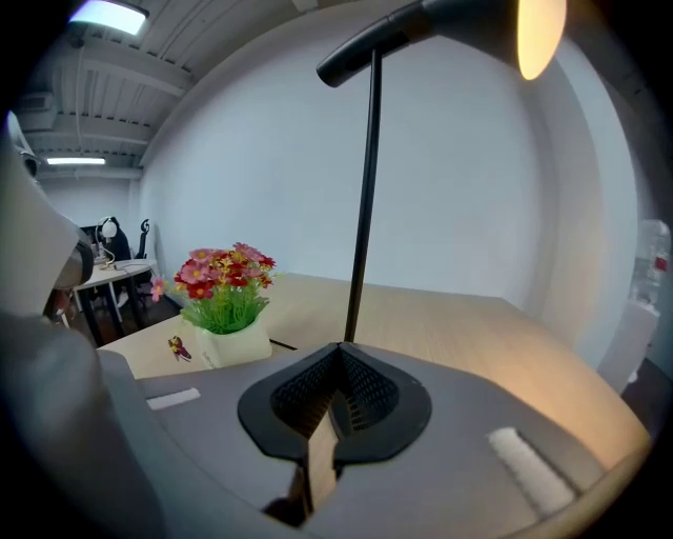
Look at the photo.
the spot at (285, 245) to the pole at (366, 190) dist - 67 cm
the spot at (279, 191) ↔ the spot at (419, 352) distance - 81 cm
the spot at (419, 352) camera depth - 25 cm
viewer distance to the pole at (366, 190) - 12 cm
